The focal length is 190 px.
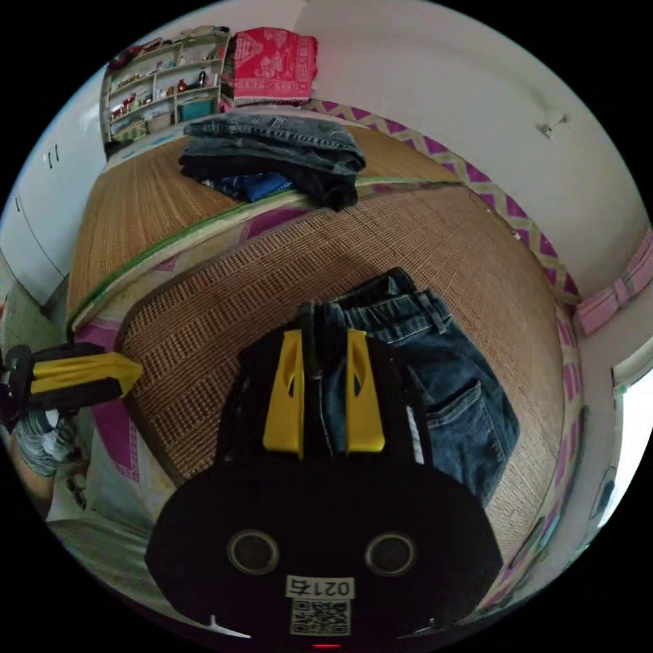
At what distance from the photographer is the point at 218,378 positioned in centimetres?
22.3

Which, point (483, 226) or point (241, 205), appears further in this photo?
point (483, 226)

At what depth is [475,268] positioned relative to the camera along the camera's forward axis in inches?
19.59

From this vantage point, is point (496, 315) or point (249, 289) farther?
point (496, 315)

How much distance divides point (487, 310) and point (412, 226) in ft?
1.051

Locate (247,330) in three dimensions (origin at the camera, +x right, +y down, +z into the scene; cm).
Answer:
(-11.4, -0.3, 25.7)

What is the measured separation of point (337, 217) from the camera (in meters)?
0.407

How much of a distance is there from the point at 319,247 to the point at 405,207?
0.402 meters

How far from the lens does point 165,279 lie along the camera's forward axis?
25.3cm

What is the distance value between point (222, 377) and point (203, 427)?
0.070m

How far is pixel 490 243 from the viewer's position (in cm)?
66.8

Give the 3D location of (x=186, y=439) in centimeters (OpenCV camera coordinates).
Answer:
(-18.0, 13.5, 18.1)

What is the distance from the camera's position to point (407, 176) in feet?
2.339

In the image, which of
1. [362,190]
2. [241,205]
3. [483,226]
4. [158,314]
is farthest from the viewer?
[483,226]

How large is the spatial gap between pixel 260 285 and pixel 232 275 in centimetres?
5.2

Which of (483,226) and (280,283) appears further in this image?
(483,226)

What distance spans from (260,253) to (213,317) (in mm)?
143

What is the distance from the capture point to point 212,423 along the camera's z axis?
199mm

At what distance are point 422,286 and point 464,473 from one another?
1.222 feet

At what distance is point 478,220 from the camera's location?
771mm

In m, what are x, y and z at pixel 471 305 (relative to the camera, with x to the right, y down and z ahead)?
(0.358, -0.066, 0.405)

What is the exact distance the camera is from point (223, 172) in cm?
32.9

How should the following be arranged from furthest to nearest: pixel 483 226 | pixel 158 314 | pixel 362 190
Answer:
pixel 483 226, pixel 362 190, pixel 158 314
